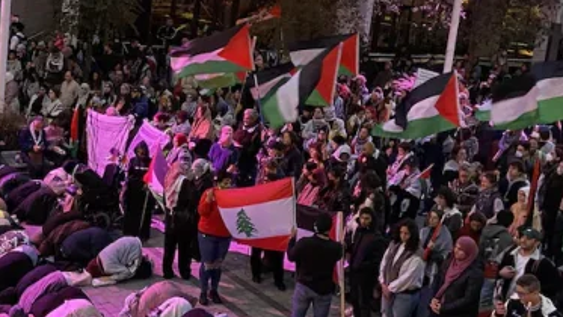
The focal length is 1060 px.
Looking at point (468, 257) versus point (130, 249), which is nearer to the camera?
point (468, 257)

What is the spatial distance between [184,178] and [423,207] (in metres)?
4.59

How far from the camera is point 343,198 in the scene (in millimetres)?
12735

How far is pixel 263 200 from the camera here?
446 inches

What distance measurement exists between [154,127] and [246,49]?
1914 mm

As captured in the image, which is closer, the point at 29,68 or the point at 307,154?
the point at 307,154

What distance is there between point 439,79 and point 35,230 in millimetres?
5586

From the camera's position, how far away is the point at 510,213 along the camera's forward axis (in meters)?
11.3

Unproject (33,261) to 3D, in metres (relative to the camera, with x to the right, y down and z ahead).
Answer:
(-2.59, 1.08, 10.94)

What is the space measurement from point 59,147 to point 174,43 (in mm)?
15987

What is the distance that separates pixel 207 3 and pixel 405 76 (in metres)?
8.78

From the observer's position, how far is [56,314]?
908 cm

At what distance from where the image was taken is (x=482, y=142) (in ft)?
59.3

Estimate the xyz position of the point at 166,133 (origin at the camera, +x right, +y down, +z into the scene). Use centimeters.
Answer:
(-153, -34, 1421)

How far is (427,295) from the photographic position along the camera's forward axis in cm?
1010

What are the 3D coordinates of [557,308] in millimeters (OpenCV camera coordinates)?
(2335, 1282, 9314)

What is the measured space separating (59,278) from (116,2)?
1563cm

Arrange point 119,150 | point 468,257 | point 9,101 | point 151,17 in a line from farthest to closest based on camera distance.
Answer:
point 151,17
point 9,101
point 119,150
point 468,257

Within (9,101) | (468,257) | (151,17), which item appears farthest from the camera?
(151,17)

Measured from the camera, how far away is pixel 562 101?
1292cm

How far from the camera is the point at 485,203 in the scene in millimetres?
12784

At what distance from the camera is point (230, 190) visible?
11470 mm

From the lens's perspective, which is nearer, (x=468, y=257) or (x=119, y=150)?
(x=468, y=257)
